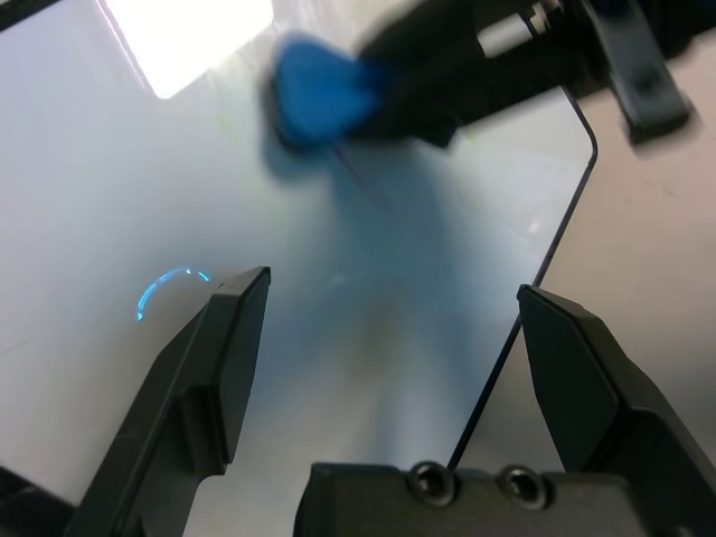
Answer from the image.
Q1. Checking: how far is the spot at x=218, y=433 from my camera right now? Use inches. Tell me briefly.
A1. 3.3 inches or so.

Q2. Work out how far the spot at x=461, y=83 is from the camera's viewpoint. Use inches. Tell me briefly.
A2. It's about 6.2 inches away.

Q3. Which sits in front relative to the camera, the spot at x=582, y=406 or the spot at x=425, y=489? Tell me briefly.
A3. The spot at x=425, y=489 is the nearer one.

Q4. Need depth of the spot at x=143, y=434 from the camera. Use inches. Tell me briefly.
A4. 2.6 inches from the camera.

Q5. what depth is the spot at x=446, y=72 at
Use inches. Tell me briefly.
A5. Maybe 6.2 inches.

